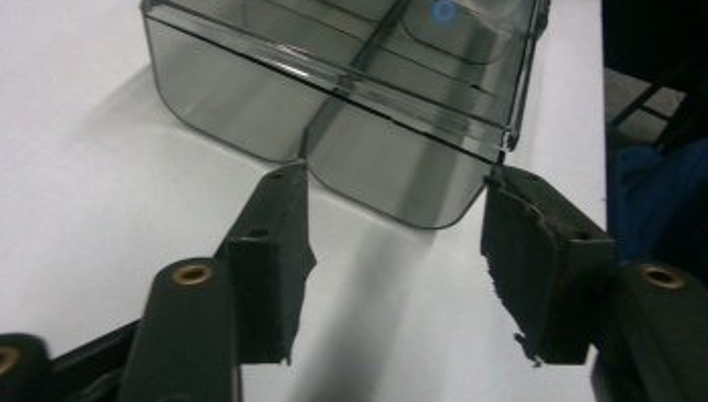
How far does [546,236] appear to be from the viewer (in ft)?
0.251

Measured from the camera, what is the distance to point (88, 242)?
136mm

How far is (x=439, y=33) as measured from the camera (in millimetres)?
249

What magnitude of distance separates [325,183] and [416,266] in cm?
4.5

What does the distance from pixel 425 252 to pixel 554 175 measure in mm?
84

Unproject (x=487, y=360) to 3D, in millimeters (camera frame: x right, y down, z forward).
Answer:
(43, 51, 142)

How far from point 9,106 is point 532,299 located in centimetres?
18.5

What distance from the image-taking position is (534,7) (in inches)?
7.75

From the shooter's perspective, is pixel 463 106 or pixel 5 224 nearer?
pixel 5 224

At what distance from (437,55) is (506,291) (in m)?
0.171

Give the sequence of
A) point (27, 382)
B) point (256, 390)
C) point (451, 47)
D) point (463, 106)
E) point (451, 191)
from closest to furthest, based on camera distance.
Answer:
point (27, 382), point (256, 390), point (451, 191), point (463, 106), point (451, 47)

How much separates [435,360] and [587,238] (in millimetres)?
79

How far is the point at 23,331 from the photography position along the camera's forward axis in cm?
11.8

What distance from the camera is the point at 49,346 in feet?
0.386

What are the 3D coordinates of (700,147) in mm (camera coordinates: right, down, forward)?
(205, -32, 256)

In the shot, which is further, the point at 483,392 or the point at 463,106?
the point at 463,106

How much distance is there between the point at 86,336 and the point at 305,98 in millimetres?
91

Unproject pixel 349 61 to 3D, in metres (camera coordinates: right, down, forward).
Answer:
(-0.002, -0.068, 0.214)

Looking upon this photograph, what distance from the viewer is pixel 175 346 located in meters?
0.056

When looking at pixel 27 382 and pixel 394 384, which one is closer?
pixel 27 382

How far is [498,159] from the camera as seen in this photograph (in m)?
0.129

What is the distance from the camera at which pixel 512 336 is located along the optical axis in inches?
5.85

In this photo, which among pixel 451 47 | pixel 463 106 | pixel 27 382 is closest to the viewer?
pixel 27 382
